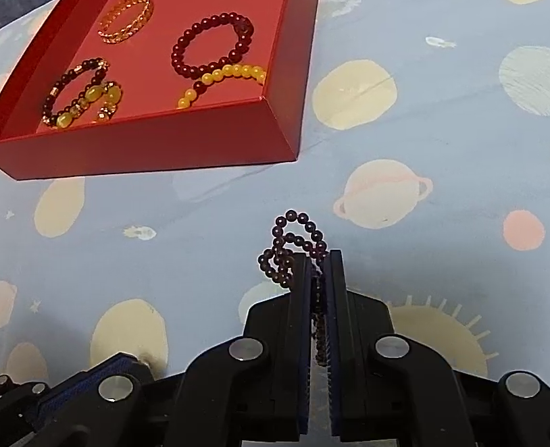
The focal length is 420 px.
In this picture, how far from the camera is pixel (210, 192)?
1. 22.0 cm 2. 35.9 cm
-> 1.
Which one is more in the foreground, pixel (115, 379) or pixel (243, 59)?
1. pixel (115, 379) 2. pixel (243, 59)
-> 1.
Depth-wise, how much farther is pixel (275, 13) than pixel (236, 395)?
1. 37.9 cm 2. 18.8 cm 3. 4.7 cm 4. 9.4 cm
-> 2.
